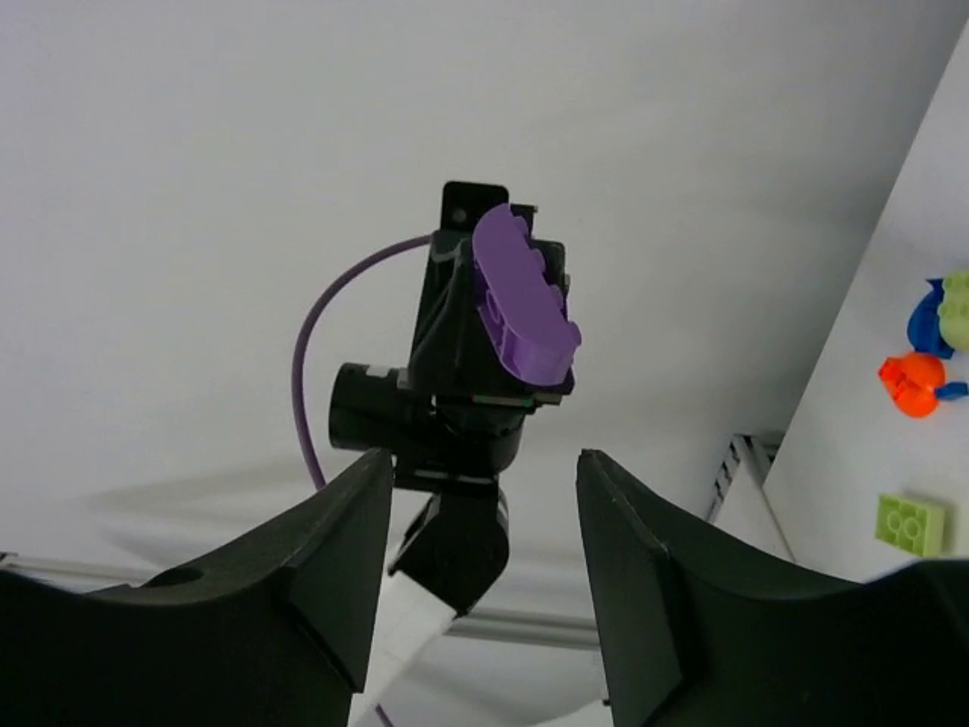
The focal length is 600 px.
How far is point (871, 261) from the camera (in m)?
0.467
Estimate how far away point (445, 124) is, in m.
0.534
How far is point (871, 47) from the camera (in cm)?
48.0
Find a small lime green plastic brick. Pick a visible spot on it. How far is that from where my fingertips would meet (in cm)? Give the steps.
Where the fingertips would meet: pixel (484, 457), depth: about 14.9 cm
Small lime green plastic brick: pixel (910, 526), depth: about 36.9 cm
Forward = object depth - fingertip depth = 36.9 - 14.9 = 22.0 cm
Right of the fingertips: about 26.3 cm
Down from the fingertips: about 7.6 cm
Distance = sqrt(forward^2 + right^2 + down^2) = sqrt(22.0^2 + 26.3^2 + 7.6^2) = 35.1 cm
